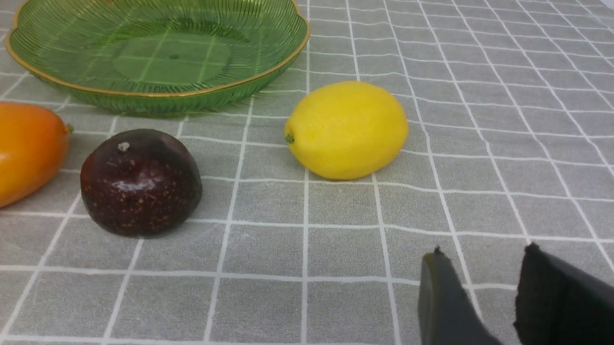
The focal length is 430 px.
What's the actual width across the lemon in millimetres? 82mm
